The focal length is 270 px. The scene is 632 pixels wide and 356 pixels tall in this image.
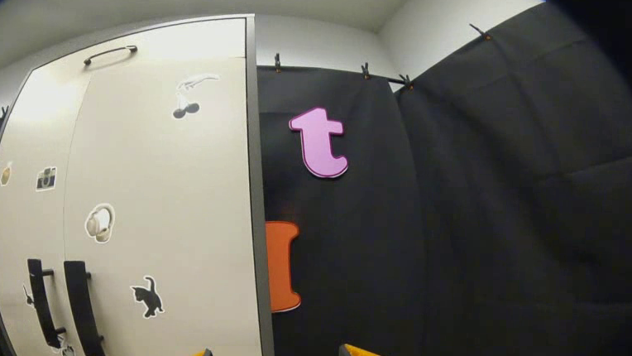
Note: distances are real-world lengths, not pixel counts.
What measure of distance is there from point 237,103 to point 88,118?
23.9 centimetres

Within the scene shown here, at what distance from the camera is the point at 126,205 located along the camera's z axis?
0.268 metres

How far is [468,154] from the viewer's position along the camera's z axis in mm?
827

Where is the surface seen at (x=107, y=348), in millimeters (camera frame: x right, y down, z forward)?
(-265, 240, 191)

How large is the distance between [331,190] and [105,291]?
0.740m

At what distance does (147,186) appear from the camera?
28.7 cm

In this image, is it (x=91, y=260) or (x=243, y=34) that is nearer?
(x=91, y=260)

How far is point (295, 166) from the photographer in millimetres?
880

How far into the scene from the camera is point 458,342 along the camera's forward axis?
65.7 centimetres

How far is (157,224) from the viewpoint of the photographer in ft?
0.908

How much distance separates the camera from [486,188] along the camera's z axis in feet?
2.423

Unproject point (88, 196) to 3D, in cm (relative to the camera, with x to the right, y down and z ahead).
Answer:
(-29.3, 1.1, 25.1)

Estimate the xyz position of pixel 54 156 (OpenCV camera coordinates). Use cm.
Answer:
(-37.9, -6.5, 24.9)

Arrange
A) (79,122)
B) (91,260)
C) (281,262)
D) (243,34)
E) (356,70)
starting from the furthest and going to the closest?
(356,70), (281,262), (243,34), (79,122), (91,260)

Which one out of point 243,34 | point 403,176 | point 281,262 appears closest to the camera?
point 243,34

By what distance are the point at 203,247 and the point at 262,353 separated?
0.189 meters

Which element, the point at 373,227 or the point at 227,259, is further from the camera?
the point at 373,227

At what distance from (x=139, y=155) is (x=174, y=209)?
10.2cm

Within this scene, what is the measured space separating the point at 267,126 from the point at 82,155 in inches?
26.66

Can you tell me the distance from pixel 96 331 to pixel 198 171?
264 millimetres

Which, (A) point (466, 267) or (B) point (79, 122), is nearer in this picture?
(B) point (79, 122)

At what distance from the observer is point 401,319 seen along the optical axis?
2.568 feet

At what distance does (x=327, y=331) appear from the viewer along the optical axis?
72.3 cm
